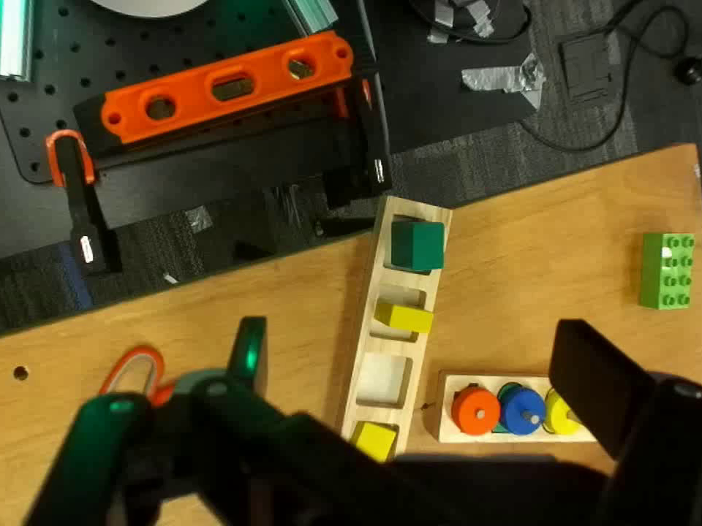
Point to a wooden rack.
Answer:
[453, 435]
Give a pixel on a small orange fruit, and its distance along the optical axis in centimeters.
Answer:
Not in the image.
